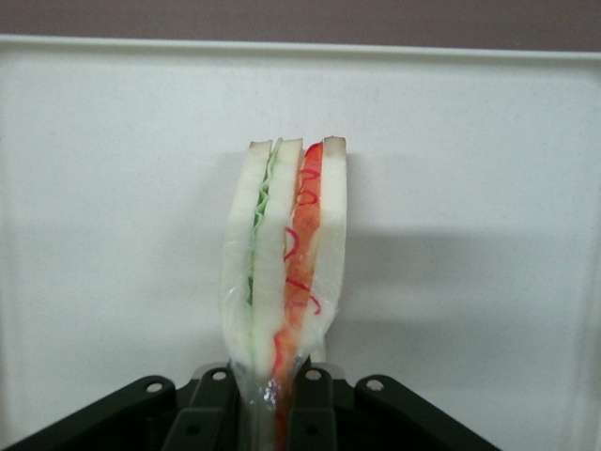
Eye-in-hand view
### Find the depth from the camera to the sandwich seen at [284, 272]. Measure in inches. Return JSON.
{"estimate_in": 5.2}

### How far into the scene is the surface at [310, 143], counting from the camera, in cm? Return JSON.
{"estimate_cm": 20.3}

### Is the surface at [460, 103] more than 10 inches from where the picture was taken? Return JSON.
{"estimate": false}

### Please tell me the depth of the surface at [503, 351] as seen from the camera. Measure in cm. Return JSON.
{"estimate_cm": 21.8}

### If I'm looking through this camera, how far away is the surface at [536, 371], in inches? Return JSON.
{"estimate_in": 8.7}

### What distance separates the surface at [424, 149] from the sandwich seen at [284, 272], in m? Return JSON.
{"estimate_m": 0.119}

